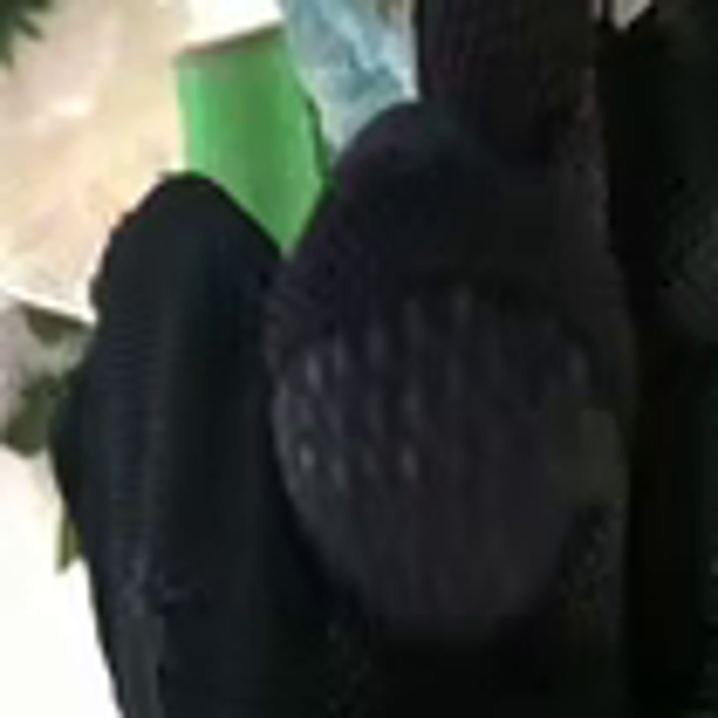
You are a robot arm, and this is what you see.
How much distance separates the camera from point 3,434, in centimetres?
279.9

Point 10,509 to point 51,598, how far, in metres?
0.226

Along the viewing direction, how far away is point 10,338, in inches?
109.7

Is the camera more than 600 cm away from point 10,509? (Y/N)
N.

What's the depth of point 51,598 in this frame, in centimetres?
288.3

